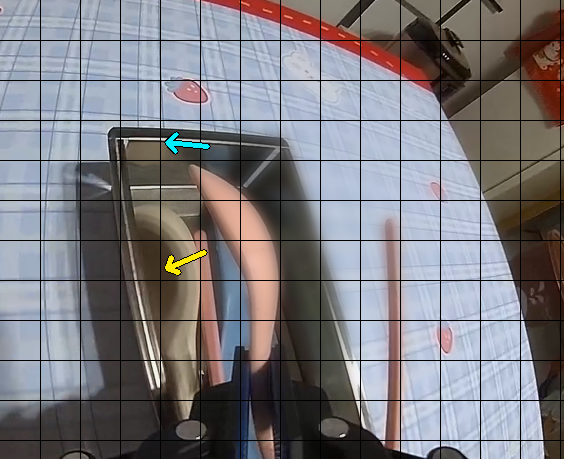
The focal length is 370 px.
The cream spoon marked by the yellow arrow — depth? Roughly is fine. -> 159 mm.
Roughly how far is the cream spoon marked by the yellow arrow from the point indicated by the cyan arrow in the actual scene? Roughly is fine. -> 58 mm.
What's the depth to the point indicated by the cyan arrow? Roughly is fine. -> 159 mm.
